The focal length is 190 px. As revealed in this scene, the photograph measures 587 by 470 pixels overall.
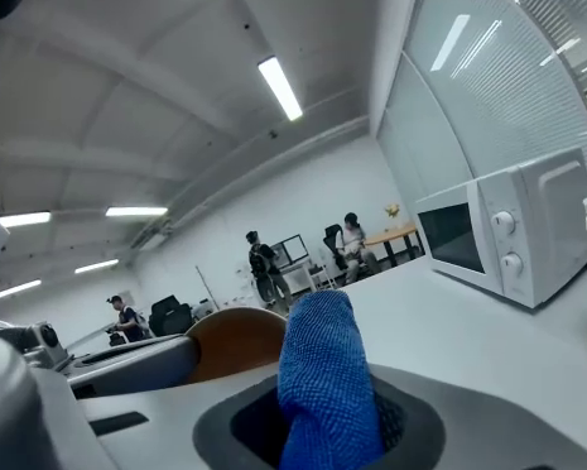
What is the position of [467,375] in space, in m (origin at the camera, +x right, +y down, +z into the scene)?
(0.245, 0.196, 0.158)

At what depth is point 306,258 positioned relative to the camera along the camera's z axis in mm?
3434

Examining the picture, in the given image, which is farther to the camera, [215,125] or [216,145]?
[216,145]

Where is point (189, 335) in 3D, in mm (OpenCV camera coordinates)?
(-79, 71, 124)

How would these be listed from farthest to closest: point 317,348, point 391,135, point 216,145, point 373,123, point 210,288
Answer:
point 210,288
point 216,145
point 373,123
point 391,135
point 317,348

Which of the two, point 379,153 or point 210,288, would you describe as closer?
point 379,153

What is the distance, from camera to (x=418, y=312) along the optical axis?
382 mm

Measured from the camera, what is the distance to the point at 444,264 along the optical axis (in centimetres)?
45.5

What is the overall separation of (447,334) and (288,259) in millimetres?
3139

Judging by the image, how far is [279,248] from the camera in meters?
3.408

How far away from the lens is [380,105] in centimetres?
239.4

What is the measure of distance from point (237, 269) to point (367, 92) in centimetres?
416.1

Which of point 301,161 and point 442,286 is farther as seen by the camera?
point 301,161

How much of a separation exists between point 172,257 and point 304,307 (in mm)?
5768

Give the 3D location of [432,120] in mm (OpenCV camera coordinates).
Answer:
(1268, -1159, 1448)

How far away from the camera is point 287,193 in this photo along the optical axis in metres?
3.924

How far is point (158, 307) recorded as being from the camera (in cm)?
177.9

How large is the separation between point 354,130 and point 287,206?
6.641 ft

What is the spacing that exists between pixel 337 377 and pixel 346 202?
3.707 m

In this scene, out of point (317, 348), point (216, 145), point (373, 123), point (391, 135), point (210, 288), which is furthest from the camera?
point (210, 288)

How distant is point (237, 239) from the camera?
13.854ft

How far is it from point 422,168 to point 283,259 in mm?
2571

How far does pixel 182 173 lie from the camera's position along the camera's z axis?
3799 mm
